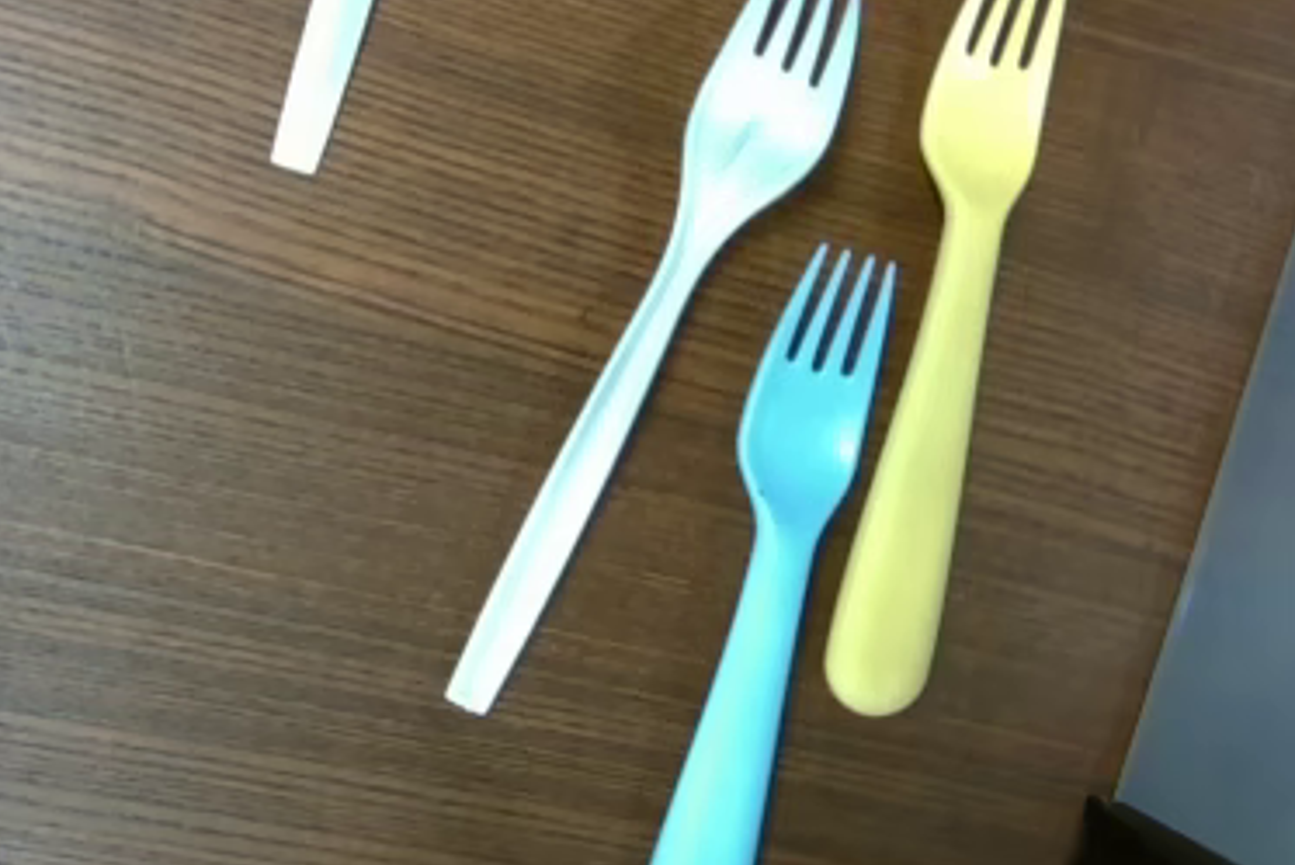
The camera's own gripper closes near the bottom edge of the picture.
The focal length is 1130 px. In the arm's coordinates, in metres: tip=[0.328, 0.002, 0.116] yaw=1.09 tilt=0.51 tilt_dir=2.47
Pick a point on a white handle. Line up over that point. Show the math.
White handle: at (591, 449)
Going straight down, the gripper lands at: (453, 653)
Gap right in the image ~ 0.026 m
Gap up in the image ~ 0.041 m
Image right, in the arm's axes = (cos(yaw), sin(yaw)) = (cos(1.09), sin(1.09)) = (0.462, 0.887)
Image up, in the arm's axes = (-sin(yaw), cos(yaw)) = (-0.887, 0.462)
Move = gap right * image right + gap up * image up = 0.026 * (0.462, 0.887) + 0.041 * (-0.887, 0.462) = (-0.024, 0.042) m
Target = tip + move = (0.328, 0.002) + (-0.024, 0.042) = (0.304, 0.044) m
Distance to move = sqrt((-0.024)**2 + 0.042**2) = 0.048 m
Lined up before moving (within 0.02 m)? 0.048 >= 0.02, so no
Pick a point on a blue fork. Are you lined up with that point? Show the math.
Blue fork: at (810, 401)
Going straight down, the gripper lands at: (453, 653)
Gap right in the image ~ 0.070 m
Gap up in the image ~ 0.051 m
Image right, in the arm's axes = (cos(yaw), sin(yaw)) = (cos(1.09), sin(1.09)) = (0.462, 0.887)
Image up, in the arm's axes = (-sin(yaw), cos(yaw)) = (-0.887, 0.462)
Move = gap right * image right + gap up * image up = 0.070 * (0.462, 0.887) + 0.051 * (-0.887, 0.462) = (-0.013, 0.086) m
Target = tip + move = (0.328, 0.002) + (-0.013, 0.086) = (0.315, 0.088) m
Distance to move = sqrt((-0.013)**2 + 0.086**2) = 0.087 m
Lined up (within 0.02 m)? 0.087 >= 0.02, so no
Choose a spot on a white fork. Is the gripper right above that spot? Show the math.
White fork: at (772, 95)
Going straight down, the gripper lands at: (453, 653)
Gap right in the image ~ 0.060 m
Gap up in the image ~ 0.110 m
Image right, in the arm's axes = (cos(yaw), sin(yaw)) = (cos(1.09), sin(1.09)) = (0.462, 0.887)
Image up, in the arm's axes = (-sin(yaw), cos(yaw)) = (-0.887, 0.462)
Move = gap right * image right + gap up * image up = 0.060 * (0.462, 0.887) + 0.110 * (-0.887, 0.462) = (-0.070, 0.104) m
Target = tip + move = (0.328, 0.002) + (-0.070, 0.104) = (0.258, 0.106) m
Distance to move = sqrt((-0.070)**2 + 0.104**2) = 0.125 m
Lined up (within 0.02 m)? 0.125 >= 0.02, so no
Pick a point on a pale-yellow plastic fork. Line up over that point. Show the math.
Pale-yellow plastic fork: at (994, 71)
Going straight down, the gripper lands at: (453, 653)
Gap right in the image ~ 0.110 m
Gap up in the image ~ 0.120 m
Image right, in the arm's axes = (cos(yaw), sin(yaw)) = (cos(1.09), sin(1.09)) = (0.462, 0.887)
Image up, in the arm's axes = (-sin(yaw), cos(yaw)) = (-0.887, 0.462)
Move = gap right * image right + gap up * image up = 0.110 * (0.462, 0.887) + 0.120 * (-0.887, 0.462) = (-0.056, 0.153) m
Target = tip + move = (0.328, 0.002) + (-0.056, 0.153) = (0.272, 0.155) m
Distance to move = sqrt((-0.056)**2 + 0.153**2) = 0.163 m
Lined up before moving (within 0.02 m)? 0.163 >= 0.02, so no
